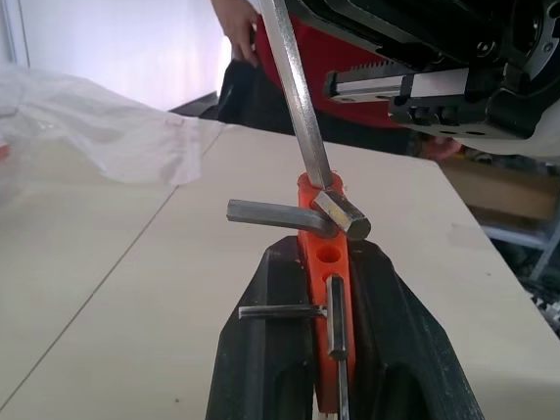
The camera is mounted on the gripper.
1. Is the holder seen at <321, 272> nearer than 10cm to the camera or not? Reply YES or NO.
YES
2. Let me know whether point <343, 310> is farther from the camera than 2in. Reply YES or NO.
YES
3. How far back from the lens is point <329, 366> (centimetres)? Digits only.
6.2
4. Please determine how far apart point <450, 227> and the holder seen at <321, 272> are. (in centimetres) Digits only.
44.7
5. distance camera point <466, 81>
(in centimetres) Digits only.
10.5
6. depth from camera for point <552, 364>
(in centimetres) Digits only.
29.0
